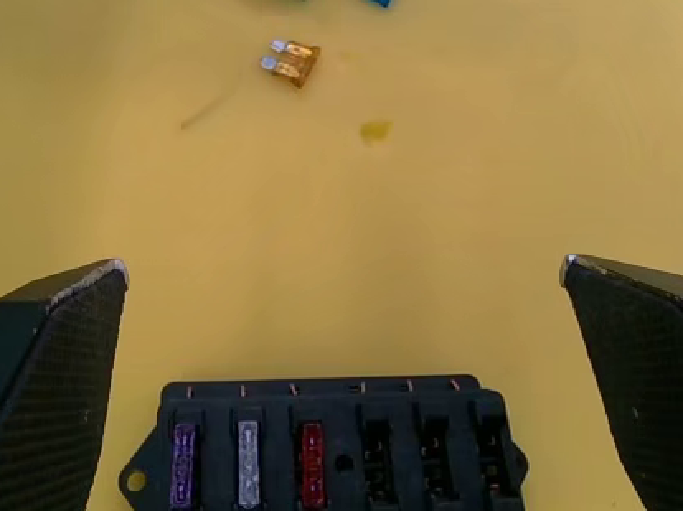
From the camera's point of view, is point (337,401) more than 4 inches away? yes
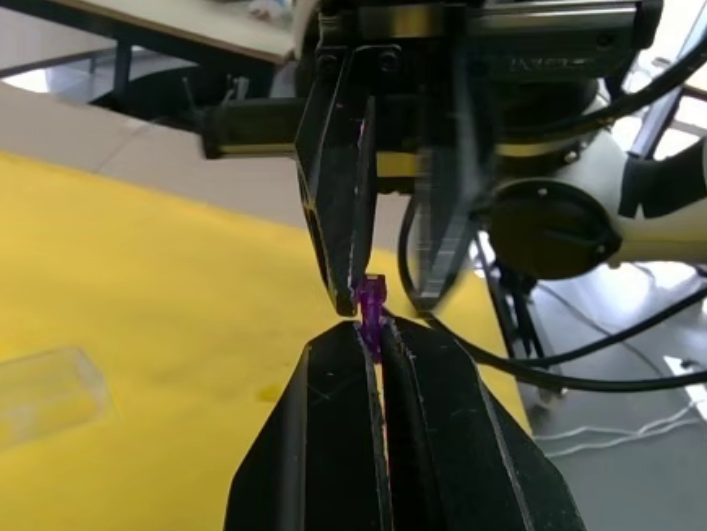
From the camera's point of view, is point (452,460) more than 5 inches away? no
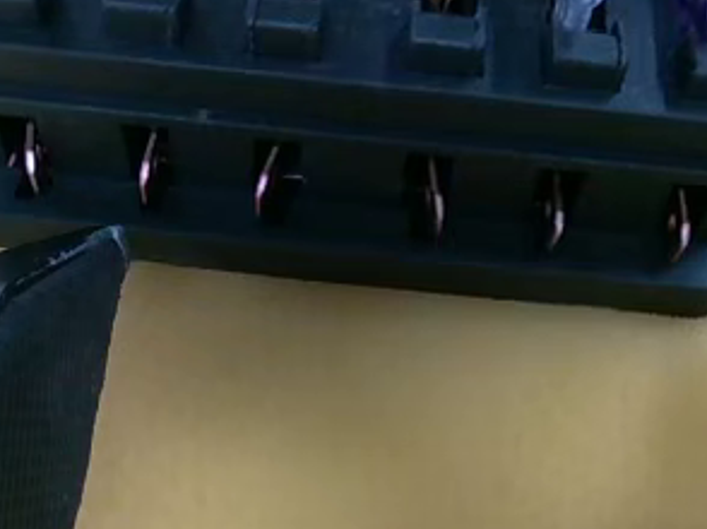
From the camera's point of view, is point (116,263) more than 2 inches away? yes
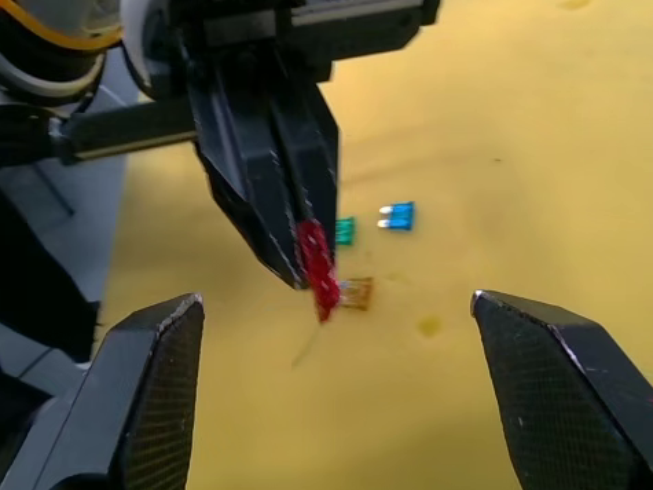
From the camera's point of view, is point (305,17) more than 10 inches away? no
